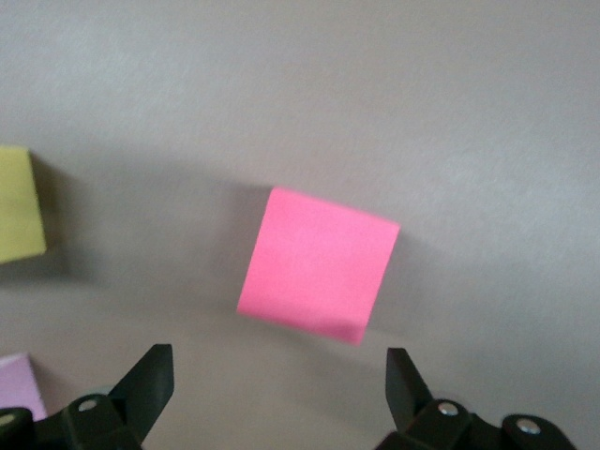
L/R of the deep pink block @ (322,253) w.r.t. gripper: right
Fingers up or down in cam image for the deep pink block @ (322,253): up
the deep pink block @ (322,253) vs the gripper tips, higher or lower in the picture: higher
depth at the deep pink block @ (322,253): 16 centimetres
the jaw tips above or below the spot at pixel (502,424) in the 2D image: above
